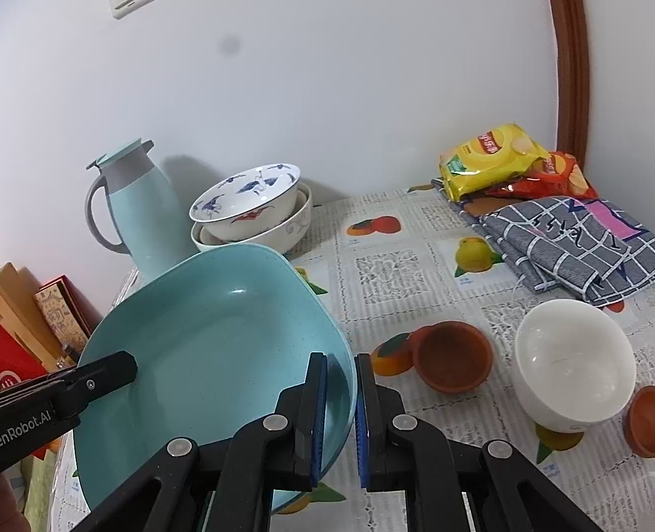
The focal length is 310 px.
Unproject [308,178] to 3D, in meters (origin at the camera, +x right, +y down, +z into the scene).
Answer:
(-0.035, -0.161, 0.558)

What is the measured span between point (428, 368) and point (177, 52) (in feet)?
1.92

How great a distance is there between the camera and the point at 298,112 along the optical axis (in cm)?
48.4

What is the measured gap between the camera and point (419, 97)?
480 millimetres

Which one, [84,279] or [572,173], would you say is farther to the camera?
[84,279]

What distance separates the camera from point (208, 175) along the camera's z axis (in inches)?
20.86

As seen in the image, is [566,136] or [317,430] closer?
[317,430]

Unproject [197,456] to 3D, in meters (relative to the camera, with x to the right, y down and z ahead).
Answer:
(-0.033, 0.047, 0.061)

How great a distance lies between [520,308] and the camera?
0.948 ft

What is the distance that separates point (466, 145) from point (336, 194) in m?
0.26

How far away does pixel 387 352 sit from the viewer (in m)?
0.29

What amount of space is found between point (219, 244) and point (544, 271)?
0.43 m

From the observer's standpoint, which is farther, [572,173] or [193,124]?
[193,124]

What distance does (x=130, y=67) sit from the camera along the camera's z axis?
0.38 m

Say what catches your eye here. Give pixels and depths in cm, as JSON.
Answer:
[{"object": "folded checked cloth", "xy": [579, 248], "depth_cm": 29.9}, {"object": "white bowl", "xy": [574, 368], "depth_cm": 21.6}, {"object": "large teal plate", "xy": [213, 343], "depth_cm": 15.7}]

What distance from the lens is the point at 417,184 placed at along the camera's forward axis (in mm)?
573

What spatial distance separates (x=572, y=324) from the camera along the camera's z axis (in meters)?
0.22

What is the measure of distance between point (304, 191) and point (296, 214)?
0.08 m
